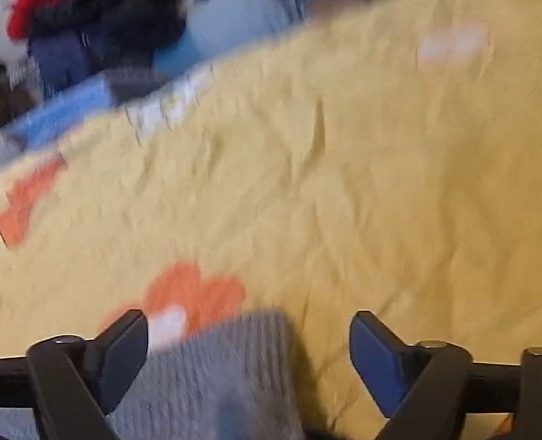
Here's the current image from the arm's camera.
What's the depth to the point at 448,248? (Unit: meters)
The point at 448,248 sits about 0.209 meters away.
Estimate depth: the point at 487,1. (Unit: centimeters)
Roughly 36.8 centimeters.
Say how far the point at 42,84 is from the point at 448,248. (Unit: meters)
That's roughly 1.614 meters.
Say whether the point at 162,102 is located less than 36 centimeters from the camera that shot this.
No.
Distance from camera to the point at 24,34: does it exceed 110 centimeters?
Yes.
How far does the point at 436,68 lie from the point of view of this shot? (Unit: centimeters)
Approximately 32.4 centimeters.
